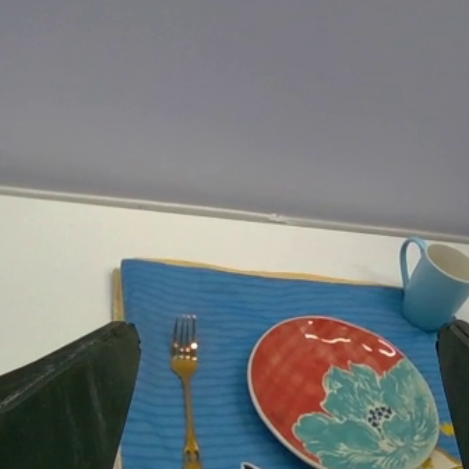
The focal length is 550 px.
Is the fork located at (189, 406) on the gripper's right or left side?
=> left
